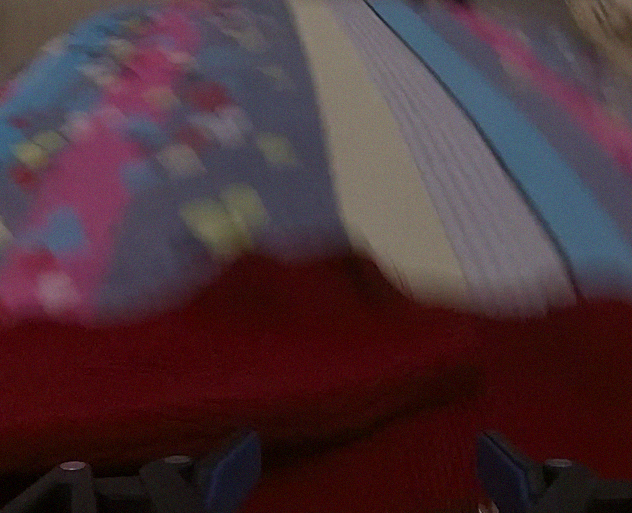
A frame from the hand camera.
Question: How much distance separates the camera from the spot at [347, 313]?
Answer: 0.308 m

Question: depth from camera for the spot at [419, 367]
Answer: 0.259 m

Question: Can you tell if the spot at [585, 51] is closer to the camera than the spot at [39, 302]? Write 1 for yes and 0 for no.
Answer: 0

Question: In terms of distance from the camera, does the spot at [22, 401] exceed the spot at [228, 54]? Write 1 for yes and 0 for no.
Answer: 0

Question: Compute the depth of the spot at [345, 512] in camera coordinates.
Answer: 0.211 m

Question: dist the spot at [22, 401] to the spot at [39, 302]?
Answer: 0.132 m

